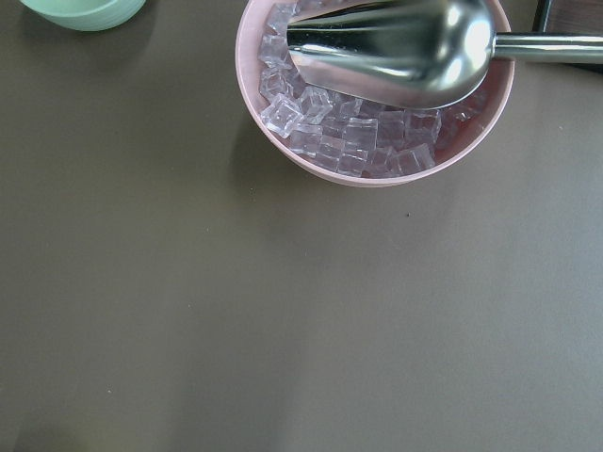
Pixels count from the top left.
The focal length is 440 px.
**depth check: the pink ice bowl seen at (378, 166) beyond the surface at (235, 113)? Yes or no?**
No.

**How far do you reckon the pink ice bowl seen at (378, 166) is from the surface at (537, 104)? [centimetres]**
18.4cm.

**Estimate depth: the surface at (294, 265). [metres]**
0.381m.

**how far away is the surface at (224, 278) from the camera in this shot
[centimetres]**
38.0cm.

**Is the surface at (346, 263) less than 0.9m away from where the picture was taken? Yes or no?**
Yes.

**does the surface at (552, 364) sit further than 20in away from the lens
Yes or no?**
No.

